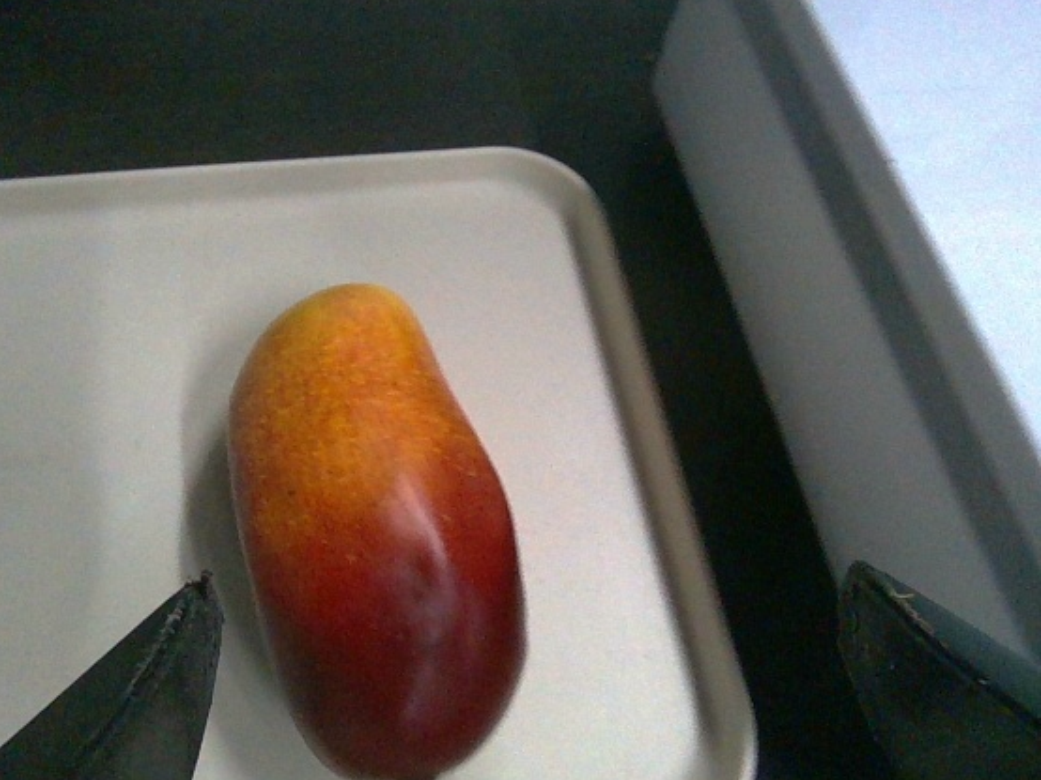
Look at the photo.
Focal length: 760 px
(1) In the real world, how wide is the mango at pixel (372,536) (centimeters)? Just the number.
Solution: 5.7
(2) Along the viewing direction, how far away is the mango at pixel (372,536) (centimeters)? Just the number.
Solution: 15.3
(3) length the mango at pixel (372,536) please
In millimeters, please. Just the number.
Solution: 114
